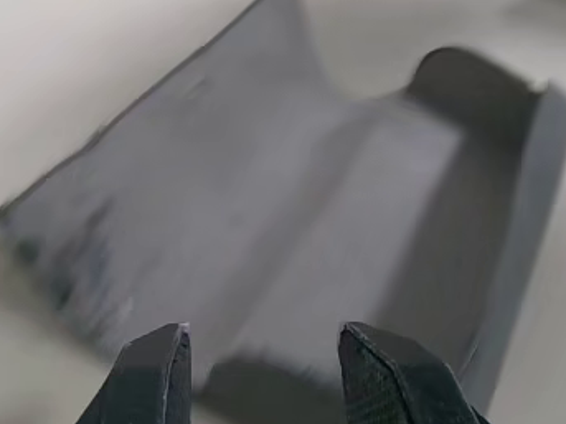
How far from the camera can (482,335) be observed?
17.0 cm

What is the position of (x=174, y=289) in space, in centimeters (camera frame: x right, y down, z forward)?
(-2.9, 2.1, 17.4)

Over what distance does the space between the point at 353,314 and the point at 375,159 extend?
0.229 ft

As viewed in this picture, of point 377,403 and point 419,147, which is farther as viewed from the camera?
point 419,147

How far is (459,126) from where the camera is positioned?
9.92 inches

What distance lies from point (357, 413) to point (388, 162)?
0.150 meters

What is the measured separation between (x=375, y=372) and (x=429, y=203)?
0.472 feet

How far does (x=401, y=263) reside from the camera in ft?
0.649

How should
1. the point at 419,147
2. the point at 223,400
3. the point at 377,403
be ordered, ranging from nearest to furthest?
the point at 377,403
the point at 223,400
the point at 419,147

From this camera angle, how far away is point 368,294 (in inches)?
7.32

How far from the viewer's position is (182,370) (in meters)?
0.086

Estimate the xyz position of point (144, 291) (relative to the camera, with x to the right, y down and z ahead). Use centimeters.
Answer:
(-3.7, 2.1, 17.0)

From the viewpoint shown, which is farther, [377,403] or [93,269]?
[93,269]

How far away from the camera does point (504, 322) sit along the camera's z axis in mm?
172

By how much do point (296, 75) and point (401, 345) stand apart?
0.606 ft

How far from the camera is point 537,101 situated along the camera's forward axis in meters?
0.233

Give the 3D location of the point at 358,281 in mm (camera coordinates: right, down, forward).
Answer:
(21, 20, 189)

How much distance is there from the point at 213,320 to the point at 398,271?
59 millimetres

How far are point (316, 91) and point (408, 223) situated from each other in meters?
0.071

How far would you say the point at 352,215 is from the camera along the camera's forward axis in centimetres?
21.0

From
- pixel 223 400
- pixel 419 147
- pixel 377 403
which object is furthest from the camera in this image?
pixel 419 147

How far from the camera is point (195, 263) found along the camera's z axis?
18.3cm

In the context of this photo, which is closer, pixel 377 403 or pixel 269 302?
pixel 377 403
